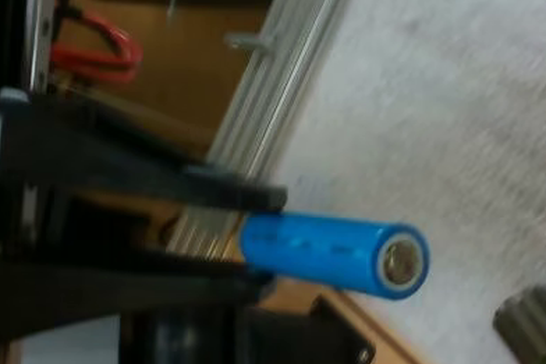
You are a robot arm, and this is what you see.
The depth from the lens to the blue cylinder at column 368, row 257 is 19.6 cm.
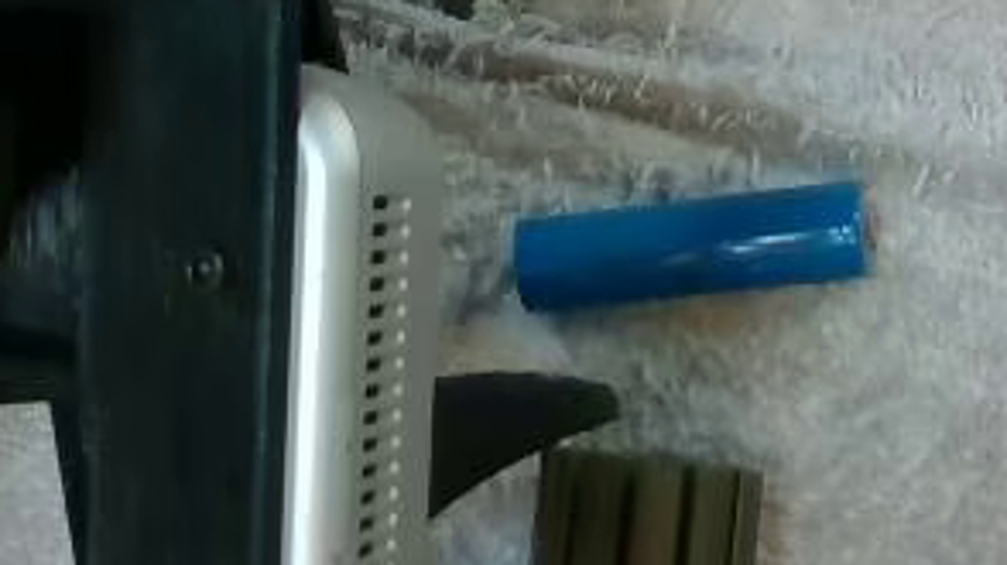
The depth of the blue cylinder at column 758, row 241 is 37.6 cm.
